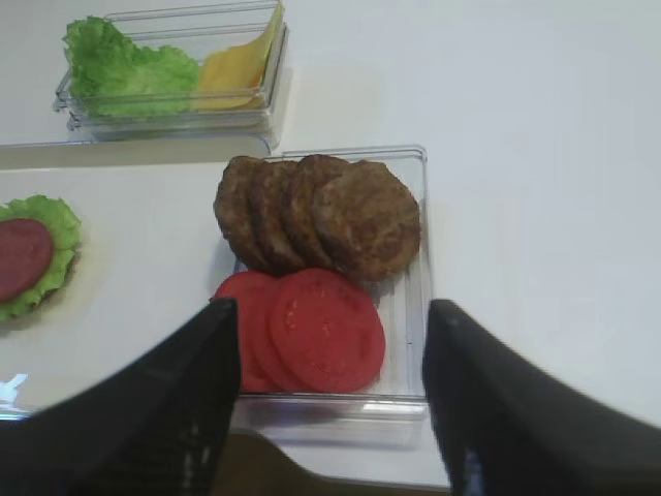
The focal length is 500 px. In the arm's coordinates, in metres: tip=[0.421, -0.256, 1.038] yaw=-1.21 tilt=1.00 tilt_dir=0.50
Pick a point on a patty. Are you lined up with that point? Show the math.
Patty: at (366, 212)
Going straight down, the gripper lands at: (406, 482)
Error right in the image: about -0.012 m
Error up in the image: about 0.168 m
Image right, in the arm's axes = (cos(yaw), sin(yaw)) = (cos(-1.21), sin(-1.21)) = (0.353, -0.936)
Image up, in the arm's axes = (-sin(yaw), cos(yaw)) = (0.936, 0.353)
Move = error right * image right + error up * image up = -0.012 * (0.353, -0.936) + 0.168 * (0.936, 0.353) = (0.153, 0.071) m
Target = tip + move = (0.421, -0.256) + (0.153, 0.071) = (0.574, -0.185) m
Length of the move = sqrt(0.153^2 + 0.071^2) = 0.169 m
Lined up (within 0.02 m)? 0.169 >= 0.02, so no
